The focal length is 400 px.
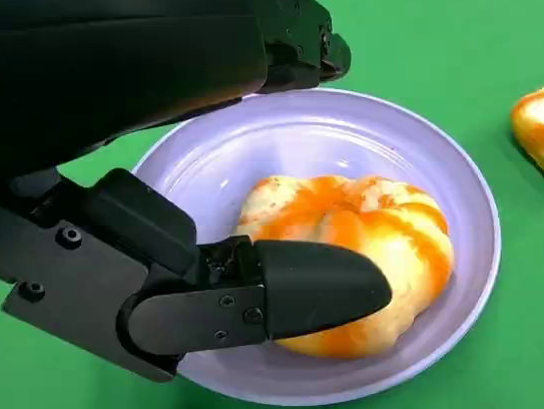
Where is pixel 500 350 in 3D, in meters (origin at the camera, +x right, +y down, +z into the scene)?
(0.099, 0.063, 0.169)

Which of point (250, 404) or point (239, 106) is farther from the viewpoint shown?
point (239, 106)

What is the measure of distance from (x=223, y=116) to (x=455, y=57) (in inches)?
7.83

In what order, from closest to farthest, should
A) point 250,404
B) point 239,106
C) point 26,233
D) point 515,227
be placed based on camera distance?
point 26,233, point 250,404, point 515,227, point 239,106

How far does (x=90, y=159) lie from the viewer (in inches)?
11.42

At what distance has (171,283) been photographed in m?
0.095

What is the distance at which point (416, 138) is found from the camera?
0.238 metres

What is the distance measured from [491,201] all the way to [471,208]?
1.1 centimetres

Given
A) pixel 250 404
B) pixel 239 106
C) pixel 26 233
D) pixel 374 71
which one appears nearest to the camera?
pixel 26 233

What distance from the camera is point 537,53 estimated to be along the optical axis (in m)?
0.307

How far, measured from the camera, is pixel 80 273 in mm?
85

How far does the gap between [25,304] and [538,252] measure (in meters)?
0.217

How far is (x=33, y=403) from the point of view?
179mm

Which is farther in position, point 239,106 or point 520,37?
point 520,37

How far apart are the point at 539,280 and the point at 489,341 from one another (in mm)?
43

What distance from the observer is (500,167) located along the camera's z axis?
0.236 m

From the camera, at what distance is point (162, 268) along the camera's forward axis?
9.4 cm

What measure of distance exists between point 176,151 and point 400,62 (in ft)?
0.651

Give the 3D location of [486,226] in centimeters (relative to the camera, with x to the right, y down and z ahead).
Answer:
(10.4, 1.1, 19.0)

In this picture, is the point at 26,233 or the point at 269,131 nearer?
the point at 26,233

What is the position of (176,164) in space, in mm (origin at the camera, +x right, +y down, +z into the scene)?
(-62, -26, 257)

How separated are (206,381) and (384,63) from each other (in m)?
0.280

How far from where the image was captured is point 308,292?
101 millimetres
